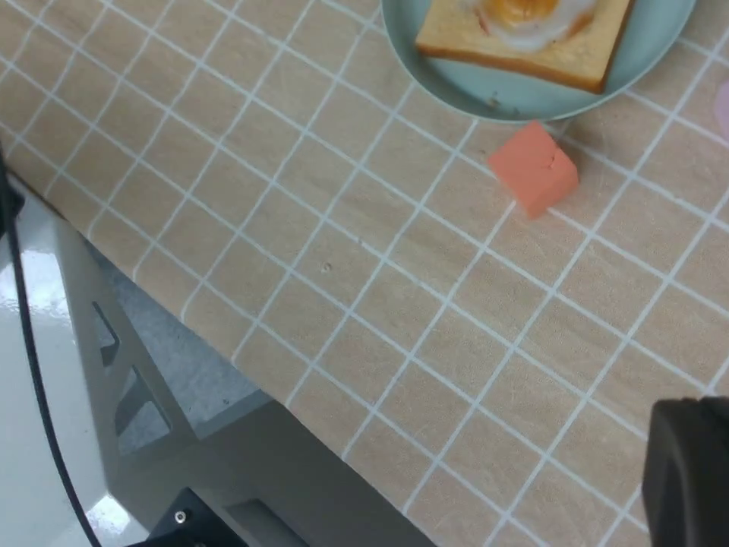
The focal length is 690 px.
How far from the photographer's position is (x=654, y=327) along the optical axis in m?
0.378

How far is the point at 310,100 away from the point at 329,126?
0.080 ft

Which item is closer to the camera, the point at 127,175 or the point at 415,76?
the point at 415,76

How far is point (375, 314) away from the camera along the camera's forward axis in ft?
1.423

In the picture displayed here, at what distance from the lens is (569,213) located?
1.324 ft

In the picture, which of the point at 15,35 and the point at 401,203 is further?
the point at 15,35

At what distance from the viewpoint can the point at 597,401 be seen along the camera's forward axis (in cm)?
38.2

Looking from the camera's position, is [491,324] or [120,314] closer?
[491,324]

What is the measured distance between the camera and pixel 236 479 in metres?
0.641

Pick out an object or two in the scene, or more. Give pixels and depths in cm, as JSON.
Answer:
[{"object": "orange-red block", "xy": [532, 169], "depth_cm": 37.9}]

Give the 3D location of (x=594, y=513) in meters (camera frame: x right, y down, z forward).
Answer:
(0.127, 0.133, 0.373)

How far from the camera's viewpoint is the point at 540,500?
0.384 metres

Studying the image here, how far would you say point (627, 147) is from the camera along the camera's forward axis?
1.307 ft

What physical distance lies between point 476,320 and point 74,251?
320mm

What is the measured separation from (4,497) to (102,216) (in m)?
0.240

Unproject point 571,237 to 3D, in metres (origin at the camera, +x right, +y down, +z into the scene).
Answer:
(0.123, -0.021, 0.401)

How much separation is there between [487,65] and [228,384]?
3.528 feet

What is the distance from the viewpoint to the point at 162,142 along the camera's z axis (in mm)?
509
